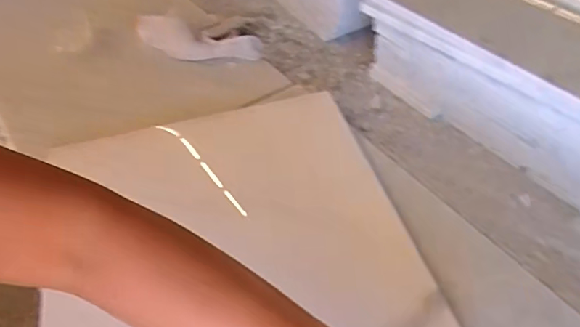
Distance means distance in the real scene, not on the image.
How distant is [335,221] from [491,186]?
0.542 feet

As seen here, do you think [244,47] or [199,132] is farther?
[244,47]

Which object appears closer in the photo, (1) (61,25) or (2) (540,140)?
(2) (540,140)

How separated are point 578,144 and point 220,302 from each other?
33.8 centimetres

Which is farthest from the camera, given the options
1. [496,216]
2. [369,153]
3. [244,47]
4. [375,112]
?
[244,47]

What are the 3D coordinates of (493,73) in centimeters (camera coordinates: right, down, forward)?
(17.7, -7.8, 47.4)

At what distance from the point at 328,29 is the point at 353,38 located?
1.56 inches

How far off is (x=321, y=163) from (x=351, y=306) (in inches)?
6.63

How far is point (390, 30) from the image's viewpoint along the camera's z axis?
559 millimetres

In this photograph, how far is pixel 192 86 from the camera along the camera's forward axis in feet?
2.138

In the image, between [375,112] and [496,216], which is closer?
[496,216]

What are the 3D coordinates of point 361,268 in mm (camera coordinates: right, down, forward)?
(57, 84, 419)

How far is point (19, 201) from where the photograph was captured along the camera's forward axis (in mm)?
251

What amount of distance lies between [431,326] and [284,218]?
0.158 m

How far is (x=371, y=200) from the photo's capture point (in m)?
0.459

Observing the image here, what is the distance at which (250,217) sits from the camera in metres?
0.491

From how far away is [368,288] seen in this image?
0.410 m

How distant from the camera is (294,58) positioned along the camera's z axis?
68.4cm

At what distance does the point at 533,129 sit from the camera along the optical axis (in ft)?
1.570

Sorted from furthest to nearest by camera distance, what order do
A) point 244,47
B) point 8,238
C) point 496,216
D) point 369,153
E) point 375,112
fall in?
point 244,47 > point 375,112 > point 369,153 > point 496,216 > point 8,238

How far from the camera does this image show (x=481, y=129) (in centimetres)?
53.8

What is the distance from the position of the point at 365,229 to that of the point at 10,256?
275 mm

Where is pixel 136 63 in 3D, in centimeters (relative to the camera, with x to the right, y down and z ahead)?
(-20.0, -13.0, 67.3)
